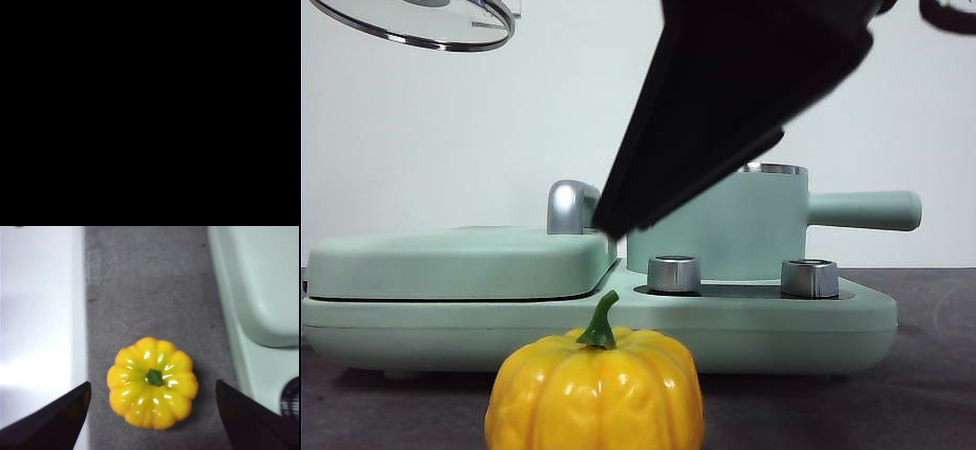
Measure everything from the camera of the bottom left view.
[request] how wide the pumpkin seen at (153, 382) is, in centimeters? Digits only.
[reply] 6.8
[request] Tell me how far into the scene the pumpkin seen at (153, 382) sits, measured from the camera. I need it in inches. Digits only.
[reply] 6.2
